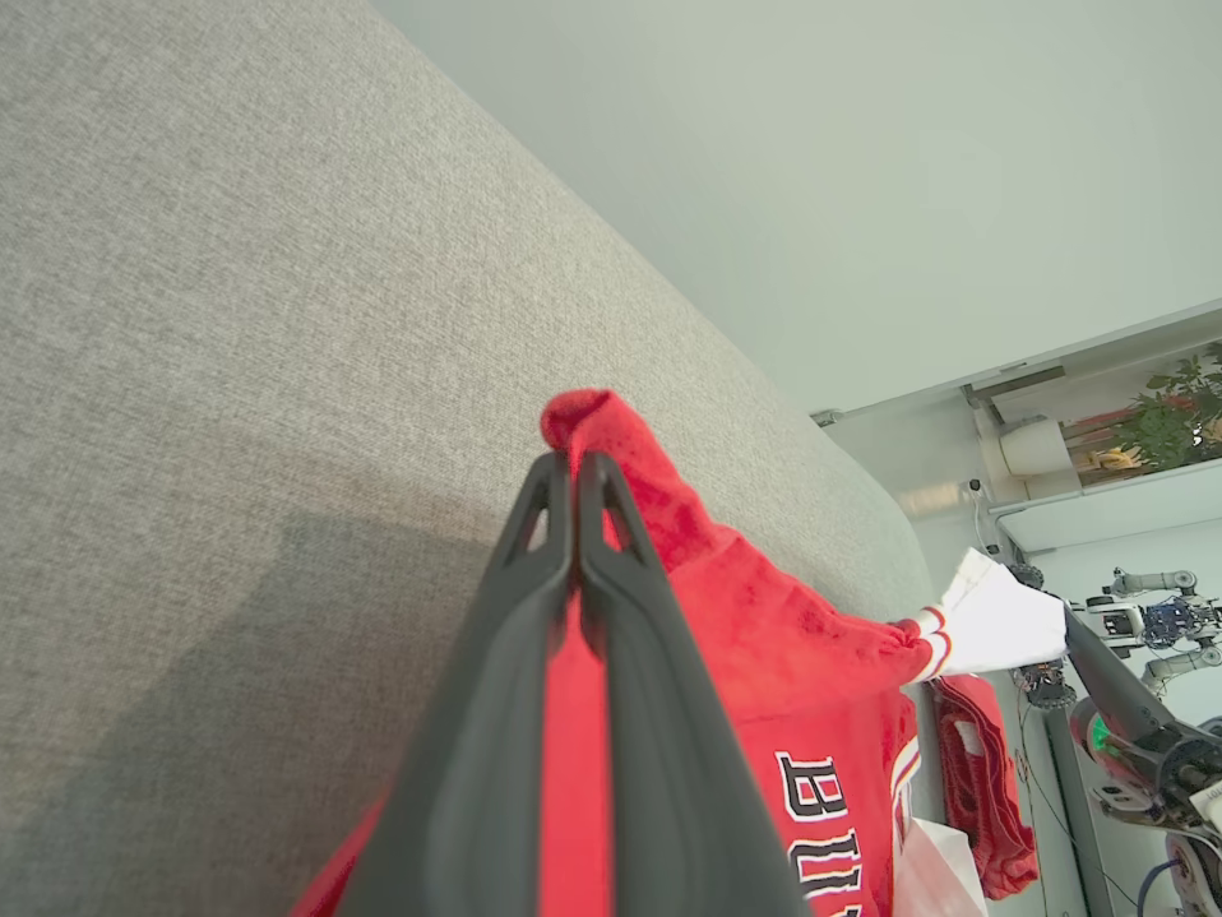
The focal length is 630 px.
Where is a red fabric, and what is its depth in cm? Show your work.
Pixel: (980, 774)
Opposite edges: (946, 794), (1015, 777)
Apparent size = √((1015 − 946)² + (794 − 777)²) = 71 px
Real size ≈ 4.6 cm
Depth = focal length × real size / apparent size = 630 × 4.6 / 71 = 40.8 cm
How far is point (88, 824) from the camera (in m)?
0.105
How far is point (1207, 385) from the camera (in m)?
2.971
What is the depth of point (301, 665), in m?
0.139
